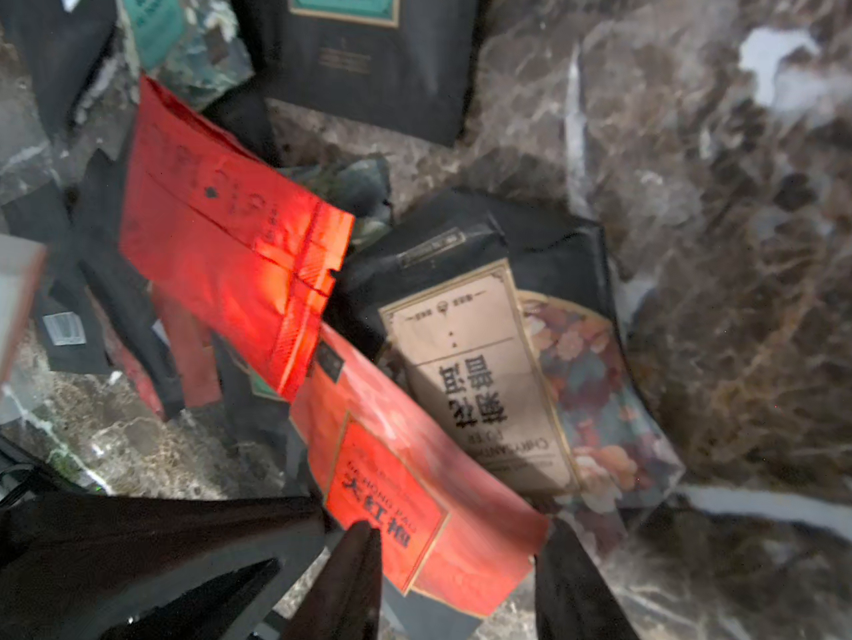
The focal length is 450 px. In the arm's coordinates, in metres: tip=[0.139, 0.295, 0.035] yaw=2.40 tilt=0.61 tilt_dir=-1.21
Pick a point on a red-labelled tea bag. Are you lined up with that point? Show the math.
Red-labelled tea bag: pixel (477, 527)
Going straight down, the gripper lands at: (475, 509)
Error right in the picture ~ 0.000 m
Error up in the picture ~ -0.004 m
Picture right, in the arm's axes = (cos(yaw), sin(yaw)) = (cos(2.40), sin(2.40)) = (-0.737, 0.675)
Picture up, in the arm's axes = (-sin(yaw), cos(yaw)) = (-0.675, -0.737)
Move = error right * picture right + error up * picture up = 0.000 * (-0.737, 0.675) + (-0.004) * (-0.675, -0.737) = (0.003, 0.003) m
Target = tip + move = (0.139, 0.295) + (0.003, 0.003) = (0.142, 0.298) m
Length of the move = sqrt(0.003**2 + 0.003**2) = 0.004 m
Lined up (within 0.02 m)? 0.004 < 0.02, so yes
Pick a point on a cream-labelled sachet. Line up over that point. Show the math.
Cream-labelled sachet: pixel (477, 368)
Going straight down, the gripper lands at: (475, 509)
Error right in the picture ~ -0.004 m
Error up in the picture ~ 0.029 m
Picture right, in the arm's axes = (cos(yaw), sin(yaw)) = (cos(2.40), sin(2.40)) = (-0.737, 0.675)
Picture up, in the arm's axes = (-sin(yaw), cos(yaw)) = (-0.675, -0.737)
Move = error right * picture right + error up * picture up = -0.004 * (-0.737, 0.675) + 0.029 * (-0.675, -0.737) = (-0.017, -0.024) m
Target = tip + move = (0.139, 0.295) + (-0.017, -0.024) = (0.122, 0.271) m
Length of the move = sqrt((-0.017)**2 + (-0.024)**2) = 0.029 m
Already lined up (within 0.02 m)? 0.029 >= 0.02, so no
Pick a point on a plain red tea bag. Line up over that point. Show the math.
Plain red tea bag: pixel (227, 237)
Going straight down, the gripper lands at: (475, 509)
Error right in the picture ~ -0.073 m
Error up in the picture ~ 0.054 m
Picture right, in the arm's axes = (cos(yaw), sin(yaw)) = (cos(2.40), sin(2.40)) = (-0.737, 0.675)
Picture up, in the arm's axes = (-sin(yaw), cos(yaw)) = (-0.675, -0.737)
Move = error right * picture right + error up * picture up = -0.073 * (-0.737, 0.675) + 0.054 * (-0.675, -0.737) = (0.017, -0.089) m
Target = tip + move = (0.139, 0.295) + (0.017, -0.089) = (0.156, 0.206) m
Length of the move = sqrt(0.017**2 + (-0.089)**2) = 0.091 m
Already lined up (within 0.02 m)? 0.091 >= 0.02, so no
